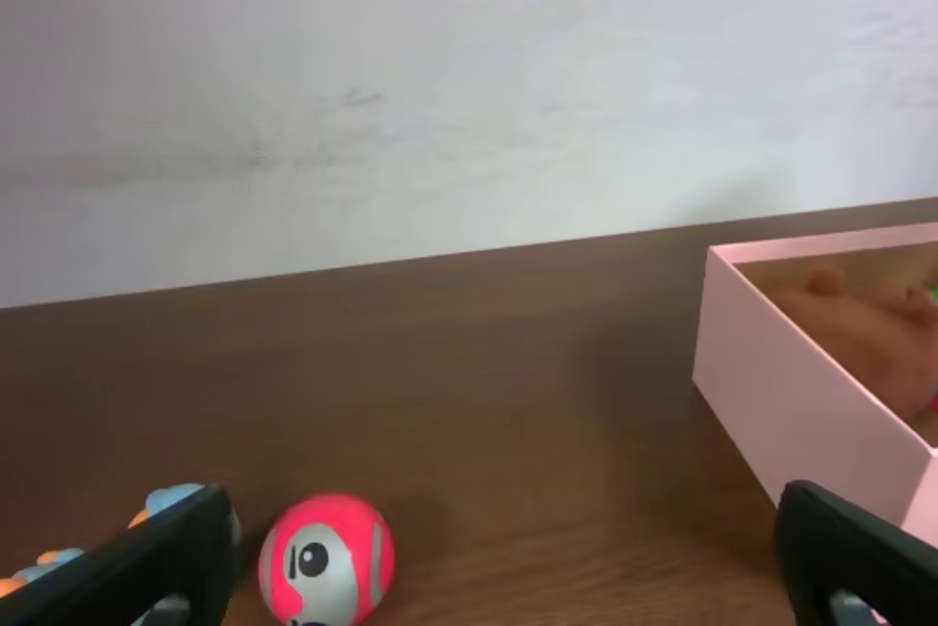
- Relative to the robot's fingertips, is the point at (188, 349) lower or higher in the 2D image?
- Higher
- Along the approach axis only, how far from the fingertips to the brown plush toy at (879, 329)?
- ~0.194 metres
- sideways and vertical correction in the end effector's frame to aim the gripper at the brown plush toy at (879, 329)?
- Right by 0.195 metres, then down by 0.066 metres
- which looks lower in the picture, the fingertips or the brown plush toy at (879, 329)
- The fingertips
